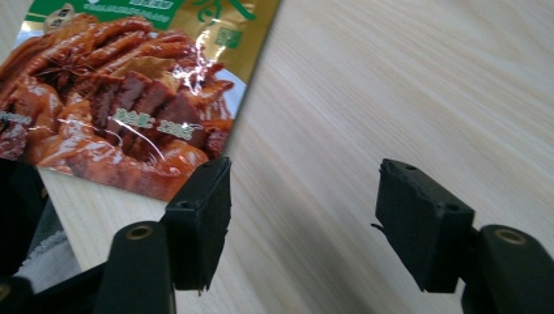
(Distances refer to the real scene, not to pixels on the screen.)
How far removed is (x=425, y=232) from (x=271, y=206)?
2.92 inches

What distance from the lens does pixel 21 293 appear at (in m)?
0.053

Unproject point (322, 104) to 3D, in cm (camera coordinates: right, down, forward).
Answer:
(2.4, -2.8, 15.1)

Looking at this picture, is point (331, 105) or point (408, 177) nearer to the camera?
point (408, 177)

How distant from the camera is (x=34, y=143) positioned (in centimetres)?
15.3

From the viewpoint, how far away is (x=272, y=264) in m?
0.124

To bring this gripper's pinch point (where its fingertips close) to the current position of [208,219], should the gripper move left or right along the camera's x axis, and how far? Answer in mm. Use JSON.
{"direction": "left", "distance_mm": 26}

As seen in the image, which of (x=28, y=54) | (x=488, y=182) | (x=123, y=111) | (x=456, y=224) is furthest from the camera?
(x=28, y=54)

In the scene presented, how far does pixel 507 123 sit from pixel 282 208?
115 millimetres

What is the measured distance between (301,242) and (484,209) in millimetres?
81

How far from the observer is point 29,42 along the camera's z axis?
176 millimetres

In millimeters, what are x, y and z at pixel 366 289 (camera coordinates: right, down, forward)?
(37, 55, 117)

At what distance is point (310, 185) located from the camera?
135 mm

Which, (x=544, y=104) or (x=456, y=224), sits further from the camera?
(x=544, y=104)

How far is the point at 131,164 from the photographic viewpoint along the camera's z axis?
14.4 cm

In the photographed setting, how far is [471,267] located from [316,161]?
0.082 meters

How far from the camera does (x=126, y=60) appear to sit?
0.162m

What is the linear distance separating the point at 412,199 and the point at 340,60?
105 millimetres

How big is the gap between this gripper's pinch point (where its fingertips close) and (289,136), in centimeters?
3.8

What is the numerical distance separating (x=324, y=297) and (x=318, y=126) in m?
0.079

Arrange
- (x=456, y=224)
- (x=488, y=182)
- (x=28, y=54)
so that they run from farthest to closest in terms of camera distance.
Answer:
(x=28, y=54), (x=488, y=182), (x=456, y=224)

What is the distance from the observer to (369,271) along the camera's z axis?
119 mm

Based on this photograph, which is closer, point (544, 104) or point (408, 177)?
point (408, 177)

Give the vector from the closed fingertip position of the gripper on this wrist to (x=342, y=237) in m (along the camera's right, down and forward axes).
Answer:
(0.020, 0.029, 0.013)

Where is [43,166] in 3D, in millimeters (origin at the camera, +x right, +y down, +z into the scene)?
(-124, 5, 150)

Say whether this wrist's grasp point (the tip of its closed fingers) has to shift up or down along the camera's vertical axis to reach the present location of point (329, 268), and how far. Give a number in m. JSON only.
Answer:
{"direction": "down", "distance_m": 0.041}

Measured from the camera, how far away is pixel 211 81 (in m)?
0.159
